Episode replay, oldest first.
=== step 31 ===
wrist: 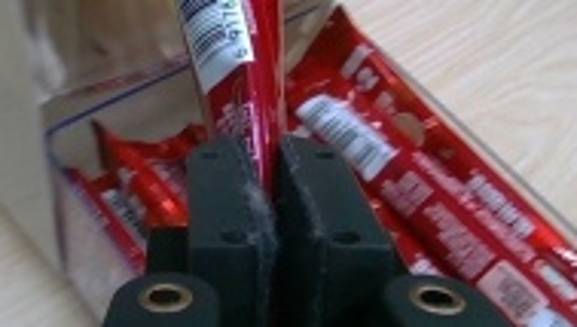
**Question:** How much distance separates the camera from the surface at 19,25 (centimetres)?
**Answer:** Looks like 14.0 centimeters.

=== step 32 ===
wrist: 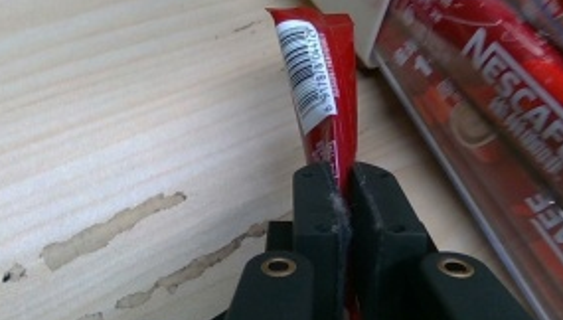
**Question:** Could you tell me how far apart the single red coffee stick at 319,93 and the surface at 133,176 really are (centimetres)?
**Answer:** I get 7.3 centimeters.

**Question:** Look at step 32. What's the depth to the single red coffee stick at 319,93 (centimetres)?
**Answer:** I'd estimate 10.5 centimeters.

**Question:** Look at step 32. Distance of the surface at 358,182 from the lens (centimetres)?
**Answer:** It's roughly 9.4 centimeters from the lens.

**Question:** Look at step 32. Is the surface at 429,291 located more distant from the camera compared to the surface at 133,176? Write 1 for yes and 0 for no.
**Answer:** 0

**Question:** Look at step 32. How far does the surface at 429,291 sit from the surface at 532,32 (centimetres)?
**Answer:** roughly 7.2 centimeters

